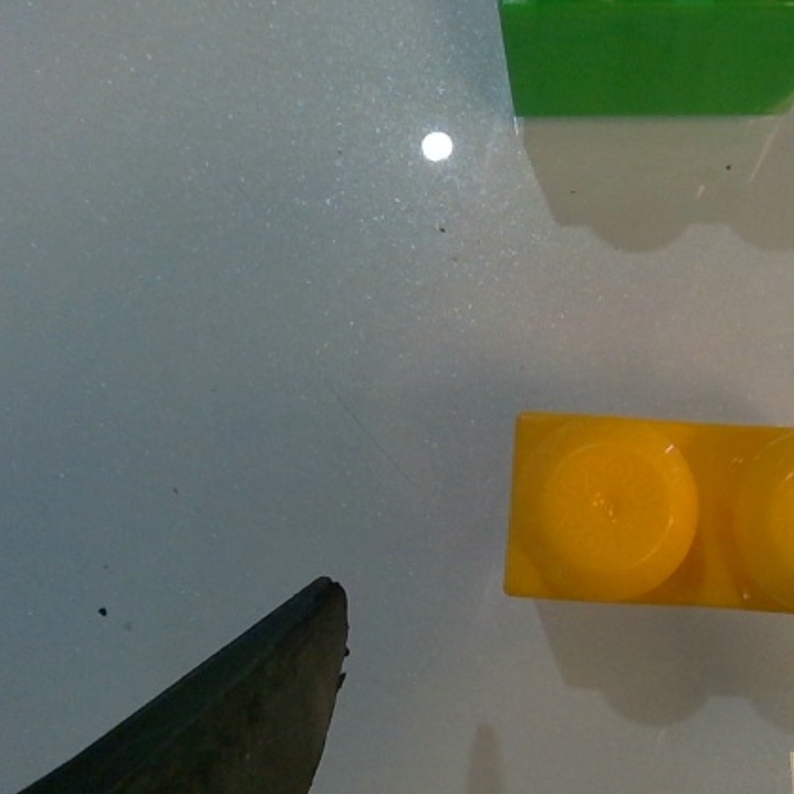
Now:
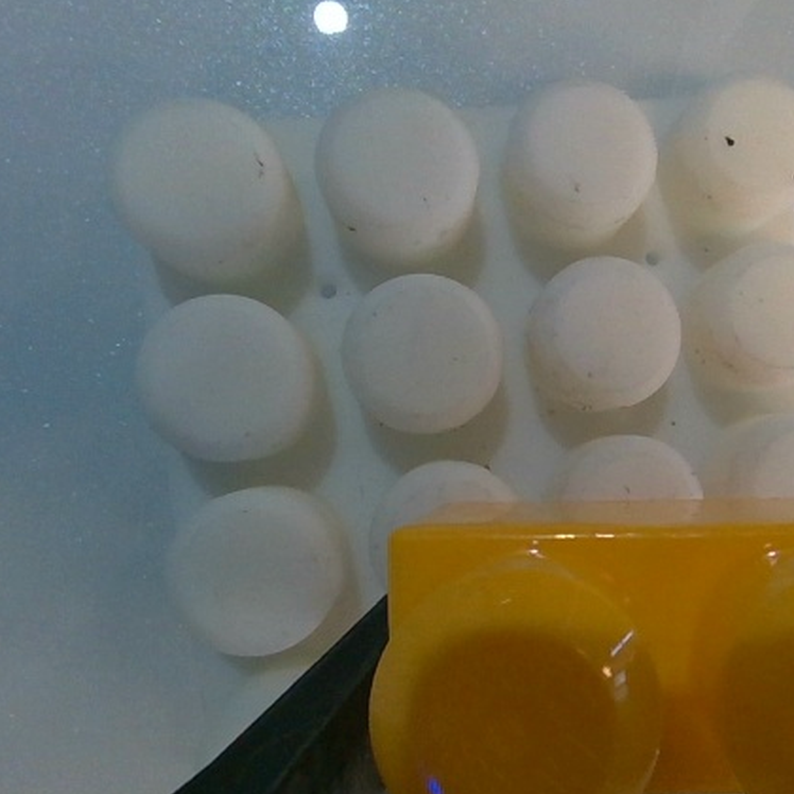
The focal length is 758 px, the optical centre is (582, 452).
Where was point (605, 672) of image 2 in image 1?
moved
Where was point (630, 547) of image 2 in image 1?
moved
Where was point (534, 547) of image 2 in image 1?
moved
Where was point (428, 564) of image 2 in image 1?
moved
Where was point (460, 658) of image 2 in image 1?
moved
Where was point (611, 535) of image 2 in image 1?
moved
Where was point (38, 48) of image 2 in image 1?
out of view
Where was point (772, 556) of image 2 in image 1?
moved
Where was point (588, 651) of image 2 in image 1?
moved
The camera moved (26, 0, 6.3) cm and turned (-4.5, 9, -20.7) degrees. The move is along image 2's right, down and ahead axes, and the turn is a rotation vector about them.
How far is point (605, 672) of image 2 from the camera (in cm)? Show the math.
Match in image 1: it moved, so can't triangulate
Estimated depth ≈ 6.2 cm
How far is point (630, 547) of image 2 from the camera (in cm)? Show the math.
Match in image 1: it moved, so can't triangulate
Estimated depth ≈ 7.6 cm
